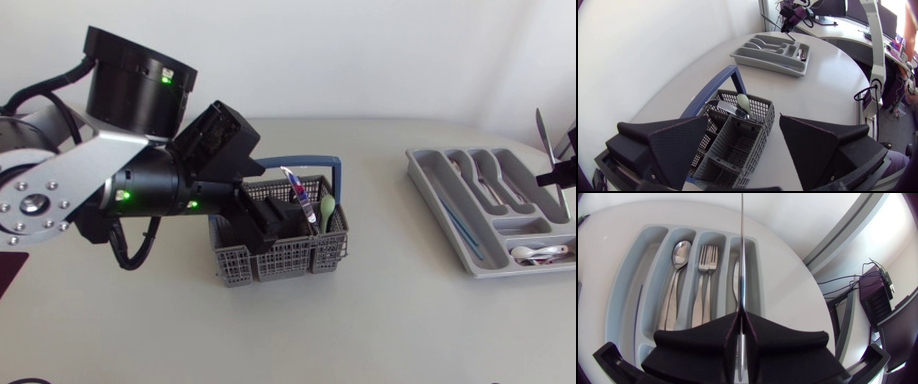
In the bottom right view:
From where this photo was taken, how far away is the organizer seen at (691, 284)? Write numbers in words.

Twenty centimetres.

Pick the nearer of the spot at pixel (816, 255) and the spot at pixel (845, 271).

The spot at pixel (816, 255).

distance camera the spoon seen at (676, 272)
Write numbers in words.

Twenty-two centimetres.

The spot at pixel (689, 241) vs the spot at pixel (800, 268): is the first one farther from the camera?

No.

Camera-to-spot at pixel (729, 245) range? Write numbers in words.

Twenty-three centimetres.

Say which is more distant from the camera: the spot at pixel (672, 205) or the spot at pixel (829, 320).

The spot at pixel (672, 205).

